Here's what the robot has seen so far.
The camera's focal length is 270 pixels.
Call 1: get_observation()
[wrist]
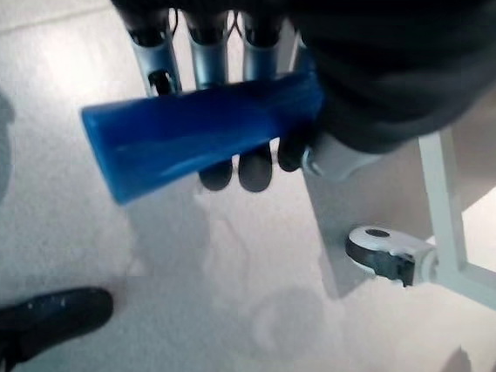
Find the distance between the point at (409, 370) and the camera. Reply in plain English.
The camera is 0.736 m from the point at (409, 370).
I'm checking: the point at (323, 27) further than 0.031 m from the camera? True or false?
true
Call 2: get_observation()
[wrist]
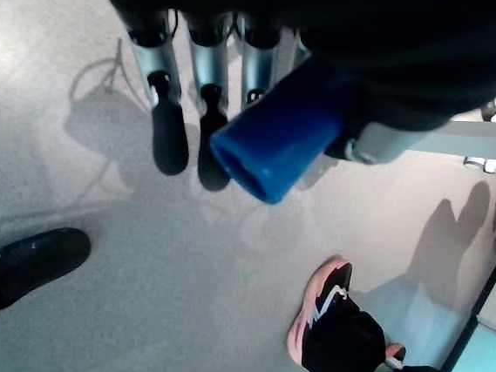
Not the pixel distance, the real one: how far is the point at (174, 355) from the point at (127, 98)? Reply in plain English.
They're about 0.488 m apart.
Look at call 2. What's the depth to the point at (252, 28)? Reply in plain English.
0.100 m from the camera.
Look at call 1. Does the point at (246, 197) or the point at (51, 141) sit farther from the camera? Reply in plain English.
That would be the point at (246, 197).
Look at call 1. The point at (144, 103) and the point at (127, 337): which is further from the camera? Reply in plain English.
The point at (127, 337) is deeper.
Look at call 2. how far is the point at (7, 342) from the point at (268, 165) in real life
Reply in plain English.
0.521 m or so.
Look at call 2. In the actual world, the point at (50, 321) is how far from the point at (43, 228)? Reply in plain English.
0.148 m or so.
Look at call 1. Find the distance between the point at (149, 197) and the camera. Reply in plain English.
It's roughly 0.439 m from the lens.
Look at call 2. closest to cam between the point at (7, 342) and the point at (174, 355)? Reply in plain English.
It's the point at (7, 342).
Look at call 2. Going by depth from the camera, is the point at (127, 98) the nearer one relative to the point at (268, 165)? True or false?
false
